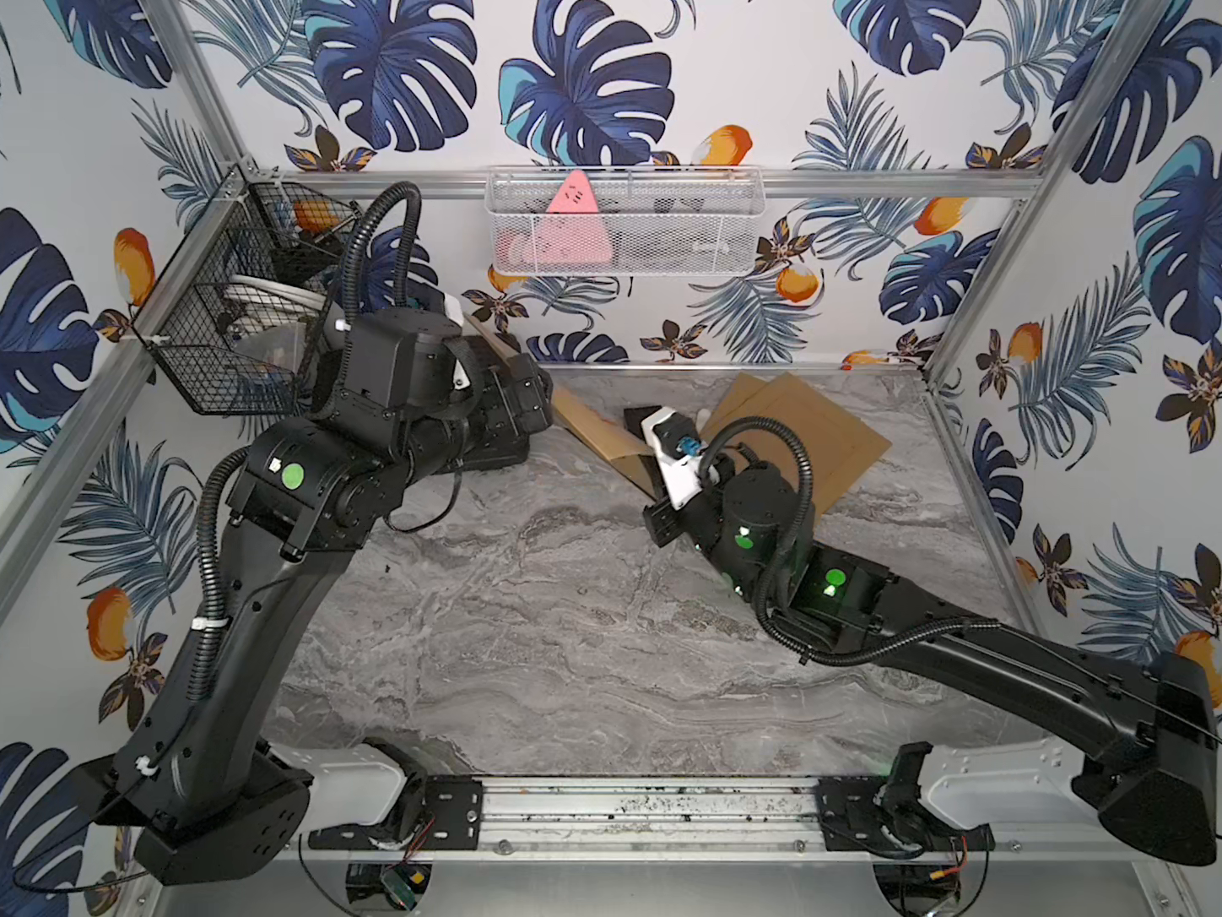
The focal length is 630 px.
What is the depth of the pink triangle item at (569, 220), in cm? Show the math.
Physical span ≈ 12.0 cm
Opposite edges: (569, 177), (569, 263)
Apparent span = 263 − 177 = 86 px
Distance from the camera = focal length × physical span ÷ apparent span = 630 × 12.0 ÷ 86 = 87.9 cm
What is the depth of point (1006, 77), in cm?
85.4
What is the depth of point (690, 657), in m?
0.885
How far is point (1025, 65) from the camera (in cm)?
84.1
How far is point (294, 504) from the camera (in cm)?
37.3
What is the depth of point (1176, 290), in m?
0.736
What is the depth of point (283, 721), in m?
0.834
